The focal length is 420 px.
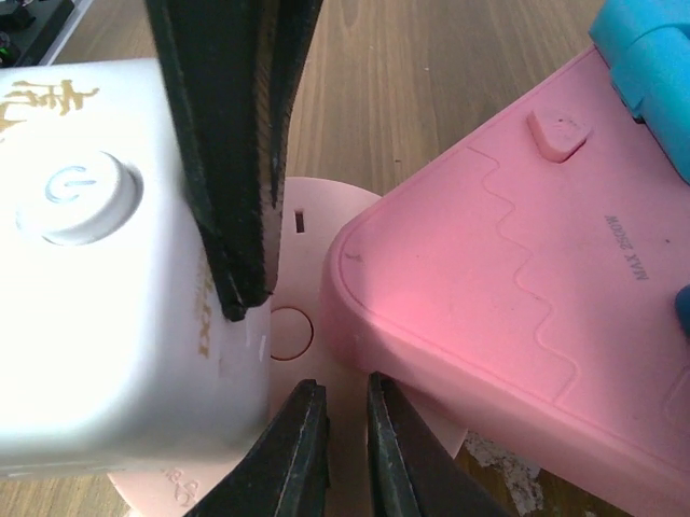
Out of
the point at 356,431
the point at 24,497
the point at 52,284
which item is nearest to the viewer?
the point at 52,284

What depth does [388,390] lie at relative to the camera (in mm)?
84

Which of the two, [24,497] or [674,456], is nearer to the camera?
[674,456]

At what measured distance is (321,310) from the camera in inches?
3.65

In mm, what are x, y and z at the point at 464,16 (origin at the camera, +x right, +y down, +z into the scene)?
(66, -137, 234)

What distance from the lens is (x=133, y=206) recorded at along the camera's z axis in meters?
0.051

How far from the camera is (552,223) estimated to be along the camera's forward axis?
9.0 centimetres

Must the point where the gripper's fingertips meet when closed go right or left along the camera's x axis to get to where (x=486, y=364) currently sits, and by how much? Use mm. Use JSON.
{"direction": "right", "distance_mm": 24}

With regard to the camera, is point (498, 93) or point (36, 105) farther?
point (498, 93)

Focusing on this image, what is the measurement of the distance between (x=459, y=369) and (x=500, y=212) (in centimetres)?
3.7

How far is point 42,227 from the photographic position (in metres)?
0.047

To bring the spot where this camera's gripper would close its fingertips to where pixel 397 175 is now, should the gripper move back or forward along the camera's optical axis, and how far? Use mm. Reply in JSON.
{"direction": "forward", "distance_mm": 82}

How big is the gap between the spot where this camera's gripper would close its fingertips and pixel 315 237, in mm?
44

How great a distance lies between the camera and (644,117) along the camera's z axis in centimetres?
10.9

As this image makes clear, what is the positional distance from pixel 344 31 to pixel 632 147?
7.46 inches

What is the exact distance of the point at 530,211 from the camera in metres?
0.091

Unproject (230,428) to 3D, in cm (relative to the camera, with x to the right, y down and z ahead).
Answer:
(-1.8, 2.6, 6.6)

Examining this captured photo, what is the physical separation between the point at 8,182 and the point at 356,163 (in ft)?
0.478

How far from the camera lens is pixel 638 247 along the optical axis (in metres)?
0.088

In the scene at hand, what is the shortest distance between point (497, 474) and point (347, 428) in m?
0.055

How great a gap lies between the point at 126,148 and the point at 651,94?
0.393 ft

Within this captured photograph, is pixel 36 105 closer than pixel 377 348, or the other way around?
pixel 36 105

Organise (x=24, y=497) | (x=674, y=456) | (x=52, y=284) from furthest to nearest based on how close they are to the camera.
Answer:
(x=24, y=497) → (x=674, y=456) → (x=52, y=284)

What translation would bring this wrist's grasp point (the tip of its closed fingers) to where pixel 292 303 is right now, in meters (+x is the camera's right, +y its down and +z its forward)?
(-0.014, -0.022, 0.008)

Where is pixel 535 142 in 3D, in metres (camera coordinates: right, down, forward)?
(0.047, -0.029, 0.105)

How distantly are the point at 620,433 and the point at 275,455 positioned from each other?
0.054 metres

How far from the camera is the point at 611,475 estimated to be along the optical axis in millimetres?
69
